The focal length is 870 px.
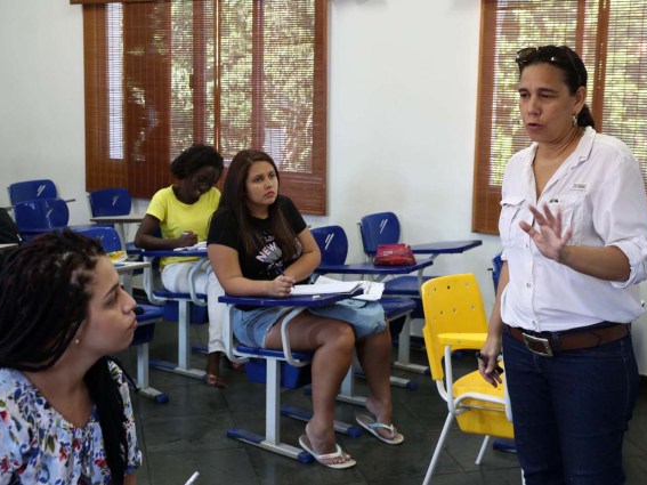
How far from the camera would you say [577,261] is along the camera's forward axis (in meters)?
1.85

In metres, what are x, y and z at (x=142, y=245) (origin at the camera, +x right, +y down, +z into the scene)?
(-1.00, 0.02, 4.81)

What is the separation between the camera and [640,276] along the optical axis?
1.93m

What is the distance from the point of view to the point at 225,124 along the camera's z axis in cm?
622

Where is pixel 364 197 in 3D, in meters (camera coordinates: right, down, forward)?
(0.27, -0.29, 5.71)

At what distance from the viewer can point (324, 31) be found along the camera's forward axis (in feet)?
18.5

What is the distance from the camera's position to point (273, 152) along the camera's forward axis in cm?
600

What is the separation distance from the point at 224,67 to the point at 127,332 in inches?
189

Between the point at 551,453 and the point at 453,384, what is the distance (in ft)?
2.87

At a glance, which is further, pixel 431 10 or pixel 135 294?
pixel 135 294

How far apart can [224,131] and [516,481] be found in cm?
356

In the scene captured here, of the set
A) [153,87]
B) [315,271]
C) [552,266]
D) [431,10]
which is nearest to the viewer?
[552,266]

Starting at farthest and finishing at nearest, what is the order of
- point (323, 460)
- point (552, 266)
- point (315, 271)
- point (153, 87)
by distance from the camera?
point (153, 87) → point (315, 271) → point (323, 460) → point (552, 266)

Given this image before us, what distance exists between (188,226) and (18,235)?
0.99 meters

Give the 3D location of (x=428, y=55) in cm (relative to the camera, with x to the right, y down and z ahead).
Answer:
(64, -114, 535)

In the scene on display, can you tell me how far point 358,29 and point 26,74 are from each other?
10.6ft

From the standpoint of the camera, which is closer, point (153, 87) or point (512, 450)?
point (512, 450)

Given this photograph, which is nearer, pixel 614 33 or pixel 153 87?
pixel 614 33

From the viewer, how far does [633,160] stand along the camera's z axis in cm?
199

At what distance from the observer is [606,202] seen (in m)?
1.95

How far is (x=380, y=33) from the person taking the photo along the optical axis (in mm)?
5498

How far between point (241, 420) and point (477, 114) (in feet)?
7.63

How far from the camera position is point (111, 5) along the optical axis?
22.0ft
